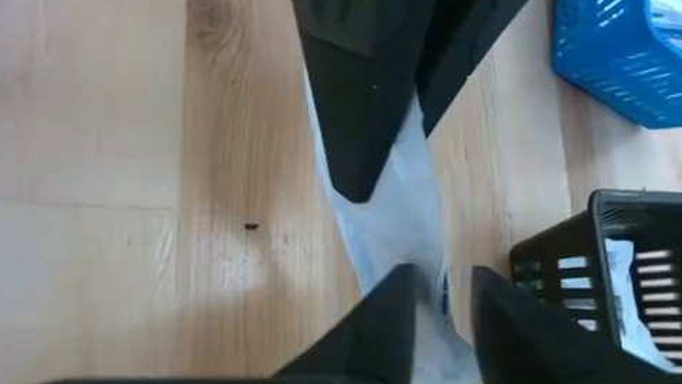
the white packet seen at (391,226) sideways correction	left: 12 millimeters
